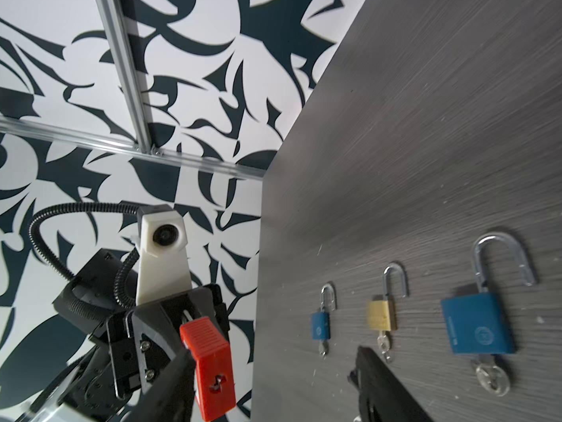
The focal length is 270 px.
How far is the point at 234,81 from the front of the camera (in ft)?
2.082

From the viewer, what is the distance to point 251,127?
0.783 meters

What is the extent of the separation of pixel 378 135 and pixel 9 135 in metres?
1.058

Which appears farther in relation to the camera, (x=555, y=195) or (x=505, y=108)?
(x=505, y=108)

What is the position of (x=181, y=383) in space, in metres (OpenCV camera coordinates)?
(-0.029, 0.048, 0.078)

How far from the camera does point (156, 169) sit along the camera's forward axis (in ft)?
2.976

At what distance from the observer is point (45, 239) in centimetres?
73.9

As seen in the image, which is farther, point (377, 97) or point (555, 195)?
point (377, 97)

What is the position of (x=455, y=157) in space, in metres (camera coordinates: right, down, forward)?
(0.147, -0.042, 0.226)

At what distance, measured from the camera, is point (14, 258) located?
70.1 centimetres

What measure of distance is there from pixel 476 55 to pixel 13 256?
1.029 metres

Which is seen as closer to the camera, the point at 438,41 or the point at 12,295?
the point at 438,41

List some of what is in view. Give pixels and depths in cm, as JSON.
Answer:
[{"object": "red padlock", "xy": [209, 363], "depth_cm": 14.9}]

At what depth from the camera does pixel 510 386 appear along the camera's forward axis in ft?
0.545

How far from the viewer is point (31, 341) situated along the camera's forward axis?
66.0cm

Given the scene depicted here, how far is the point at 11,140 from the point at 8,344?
54.7 centimetres

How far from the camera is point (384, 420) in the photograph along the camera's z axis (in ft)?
0.236

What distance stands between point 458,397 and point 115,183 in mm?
953
